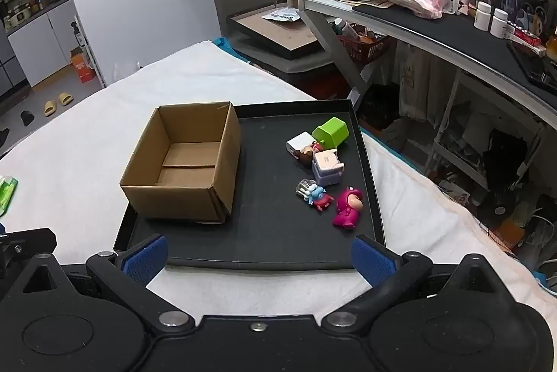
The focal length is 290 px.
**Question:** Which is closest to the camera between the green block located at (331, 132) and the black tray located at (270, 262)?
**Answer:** black tray

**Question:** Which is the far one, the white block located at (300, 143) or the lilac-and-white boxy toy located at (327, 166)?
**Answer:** white block

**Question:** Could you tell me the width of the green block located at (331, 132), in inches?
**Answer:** 2

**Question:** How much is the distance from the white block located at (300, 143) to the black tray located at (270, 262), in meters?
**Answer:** 0.21

